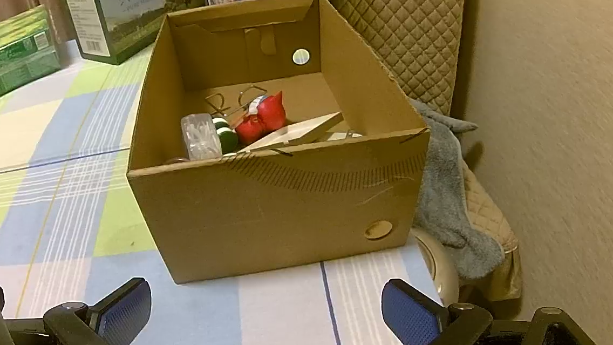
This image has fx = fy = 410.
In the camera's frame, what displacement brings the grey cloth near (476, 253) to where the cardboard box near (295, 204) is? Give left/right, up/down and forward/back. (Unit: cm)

left by 36.4 cm; up by 10.8 cm; back by 37.6 cm

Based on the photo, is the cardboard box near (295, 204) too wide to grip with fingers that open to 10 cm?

yes

